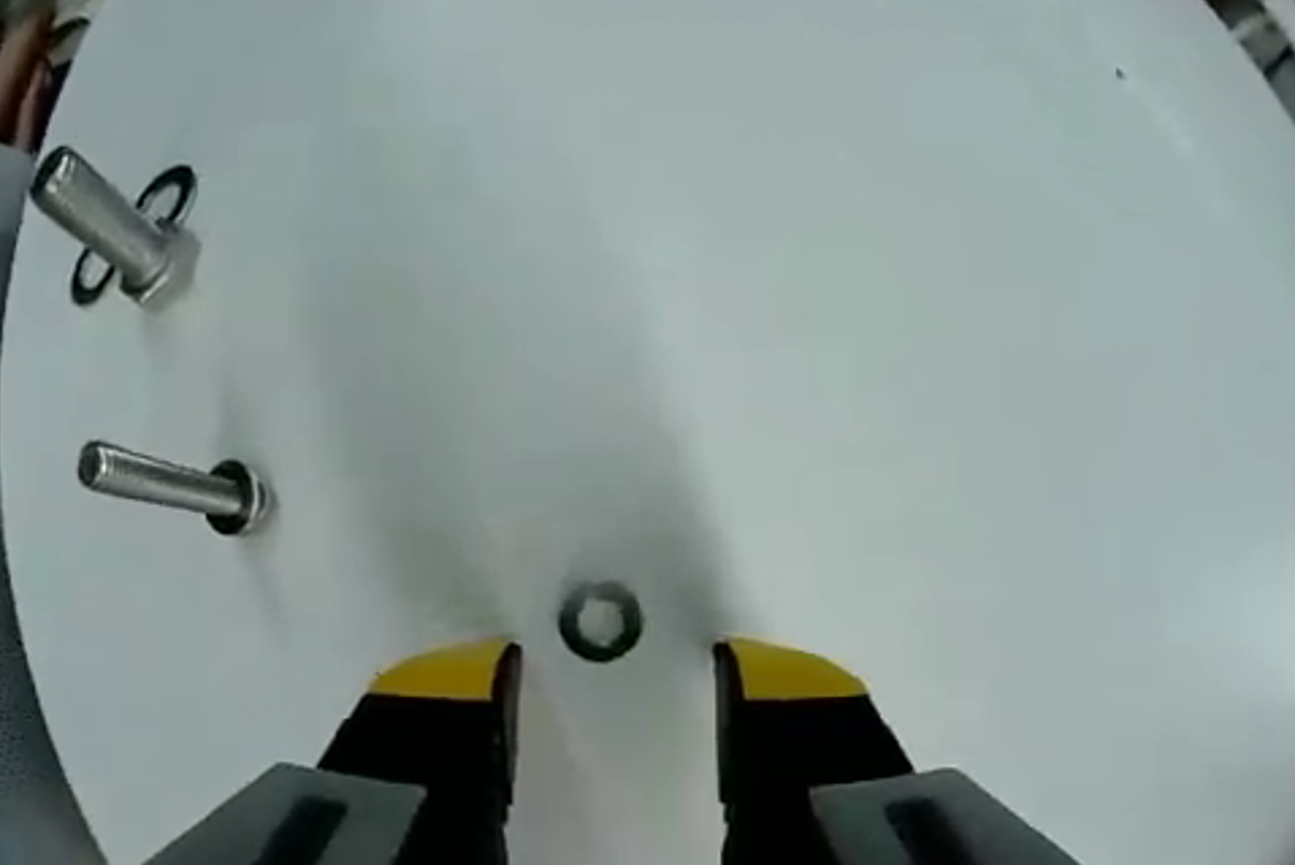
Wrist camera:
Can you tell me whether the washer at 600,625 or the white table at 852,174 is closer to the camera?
The washer, it seems.
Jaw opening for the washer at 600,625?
1.9 centimetres, roughly.
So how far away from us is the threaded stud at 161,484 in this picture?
Looks like 9.3 centimetres.
